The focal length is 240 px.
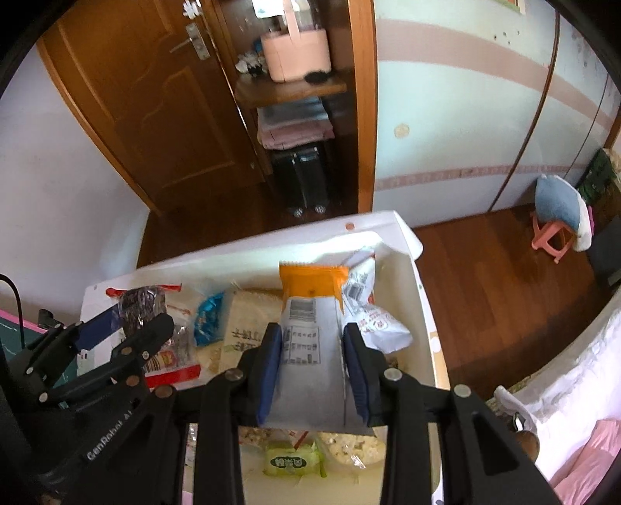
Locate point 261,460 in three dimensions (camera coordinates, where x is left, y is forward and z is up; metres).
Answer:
(0.055, 0.195, -0.215)

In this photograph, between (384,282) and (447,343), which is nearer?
(384,282)

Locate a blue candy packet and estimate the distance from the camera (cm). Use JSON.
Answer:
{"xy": [208, 315], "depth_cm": 25.5}

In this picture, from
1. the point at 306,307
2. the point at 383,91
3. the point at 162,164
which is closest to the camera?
the point at 306,307

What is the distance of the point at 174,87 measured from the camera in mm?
697

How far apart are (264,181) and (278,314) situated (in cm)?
124.0

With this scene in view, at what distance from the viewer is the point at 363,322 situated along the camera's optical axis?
0.192 metres

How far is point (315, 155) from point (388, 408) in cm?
92.4

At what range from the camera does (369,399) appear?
6.7cm

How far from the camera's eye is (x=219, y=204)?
1.304 m

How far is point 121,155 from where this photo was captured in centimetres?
92.0

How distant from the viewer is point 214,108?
85.8cm

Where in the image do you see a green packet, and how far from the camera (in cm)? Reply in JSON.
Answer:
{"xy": [291, 460], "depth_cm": 18.1}

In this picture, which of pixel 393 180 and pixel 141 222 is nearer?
pixel 393 180

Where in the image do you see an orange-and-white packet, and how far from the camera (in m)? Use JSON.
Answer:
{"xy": [307, 330], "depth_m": 0.117}

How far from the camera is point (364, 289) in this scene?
0.213 metres

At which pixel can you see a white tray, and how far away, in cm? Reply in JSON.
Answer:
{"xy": [421, 311], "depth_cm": 17.3}

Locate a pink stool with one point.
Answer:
(551, 237)

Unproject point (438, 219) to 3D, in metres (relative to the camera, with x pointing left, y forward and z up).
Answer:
(-0.613, 1.013, 0.229)

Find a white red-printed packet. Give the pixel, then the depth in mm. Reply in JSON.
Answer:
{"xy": [375, 319], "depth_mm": 190}

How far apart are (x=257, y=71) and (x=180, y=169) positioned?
2.546ft

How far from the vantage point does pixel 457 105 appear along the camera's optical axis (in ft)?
1.557

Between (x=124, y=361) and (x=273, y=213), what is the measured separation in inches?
46.32
